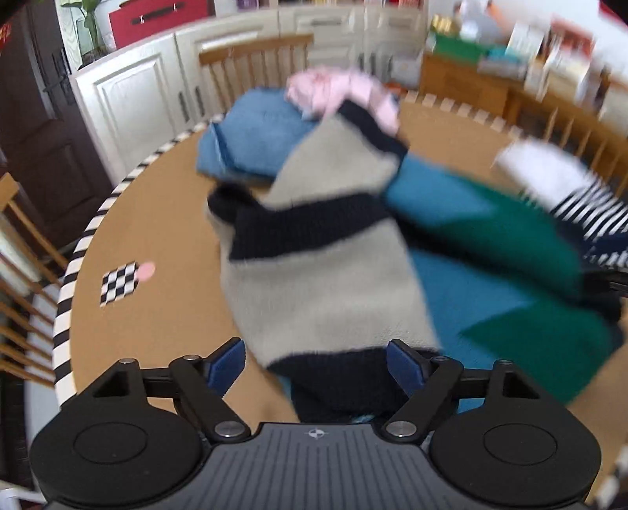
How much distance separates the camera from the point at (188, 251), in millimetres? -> About 294 mm
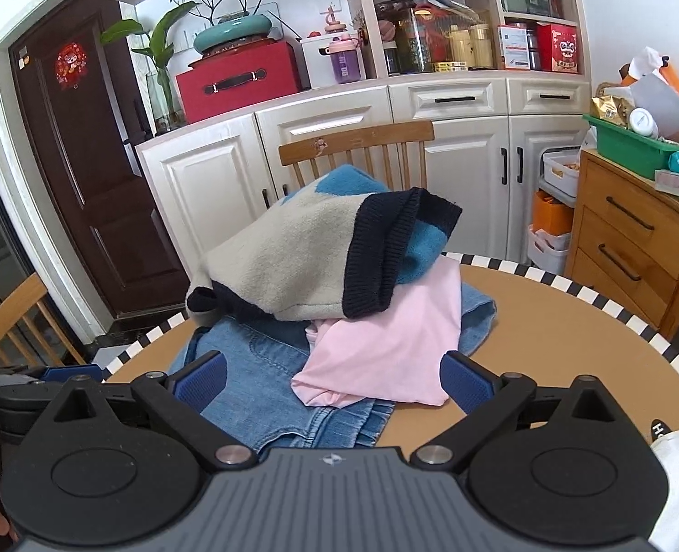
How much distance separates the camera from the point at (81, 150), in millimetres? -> About 1430 mm
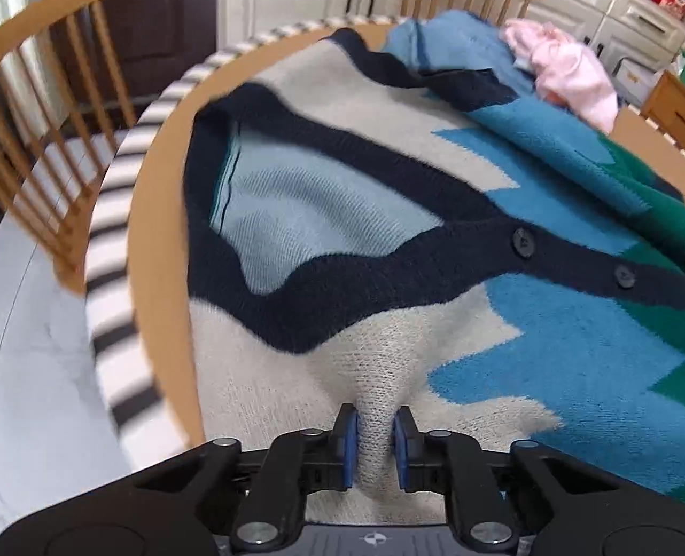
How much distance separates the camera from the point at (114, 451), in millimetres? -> About 826 mm
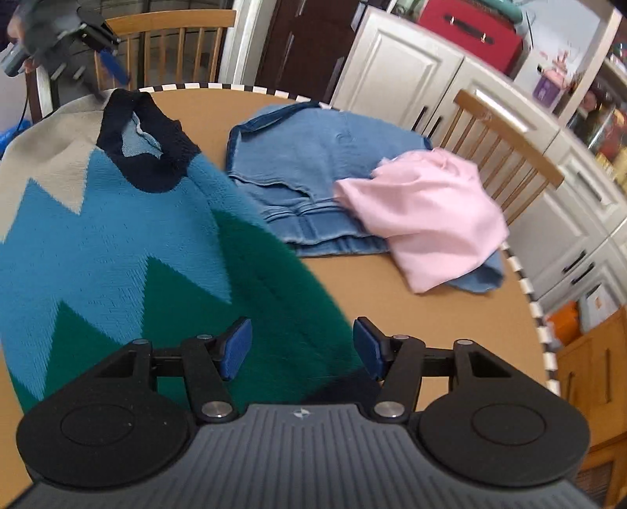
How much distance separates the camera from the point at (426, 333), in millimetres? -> About 263 mm
